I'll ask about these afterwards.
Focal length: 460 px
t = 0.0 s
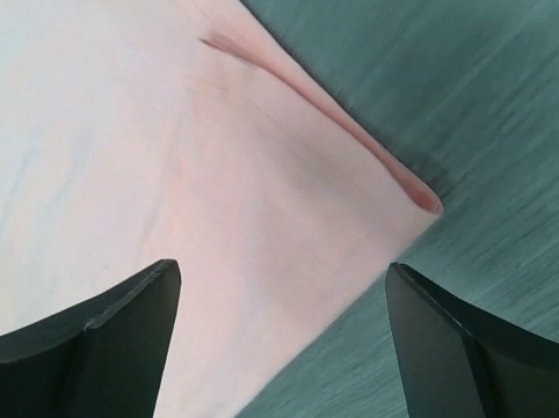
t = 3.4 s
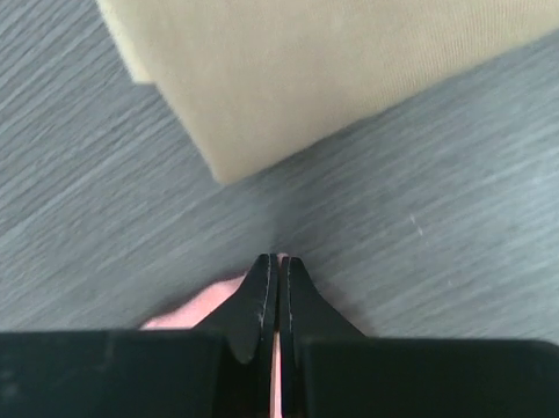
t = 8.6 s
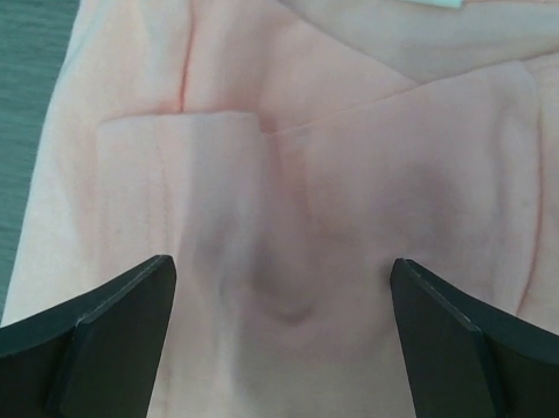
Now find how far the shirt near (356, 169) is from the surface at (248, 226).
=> 4.1 centimetres
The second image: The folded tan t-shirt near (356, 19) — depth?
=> 11.2 centimetres
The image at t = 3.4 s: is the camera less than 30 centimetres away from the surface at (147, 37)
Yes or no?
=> Yes
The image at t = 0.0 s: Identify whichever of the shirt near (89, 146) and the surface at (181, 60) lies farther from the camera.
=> The shirt near (89, 146)
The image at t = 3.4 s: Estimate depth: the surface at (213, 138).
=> 12.3 centimetres
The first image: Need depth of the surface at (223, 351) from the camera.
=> 29.2 centimetres
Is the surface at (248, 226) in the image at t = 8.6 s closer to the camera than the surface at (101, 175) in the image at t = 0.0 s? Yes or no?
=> Yes
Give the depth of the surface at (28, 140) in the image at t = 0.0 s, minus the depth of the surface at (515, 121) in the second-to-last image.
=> 18.8 centimetres
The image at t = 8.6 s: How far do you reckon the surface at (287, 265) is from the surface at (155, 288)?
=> 4.4 centimetres
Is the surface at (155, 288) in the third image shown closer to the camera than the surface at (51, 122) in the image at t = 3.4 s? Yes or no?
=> Yes
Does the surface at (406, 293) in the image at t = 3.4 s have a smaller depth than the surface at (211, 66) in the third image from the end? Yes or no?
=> Yes
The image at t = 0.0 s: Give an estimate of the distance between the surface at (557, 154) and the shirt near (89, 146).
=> 25.5 centimetres
